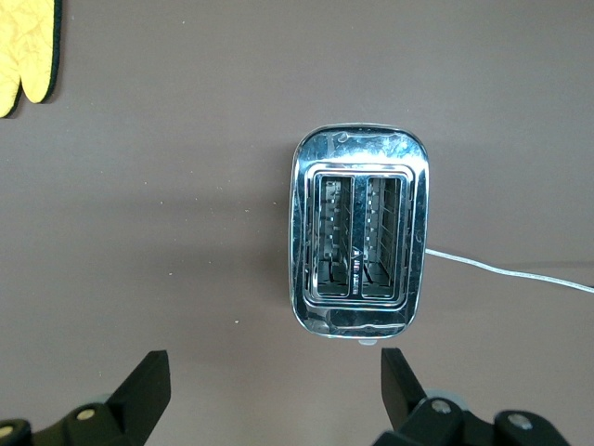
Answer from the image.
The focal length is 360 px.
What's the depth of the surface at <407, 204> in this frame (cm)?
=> 39.6
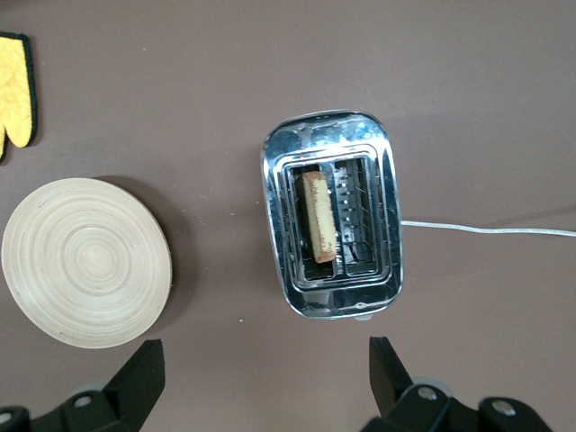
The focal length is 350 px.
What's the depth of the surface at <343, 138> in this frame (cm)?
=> 39.1
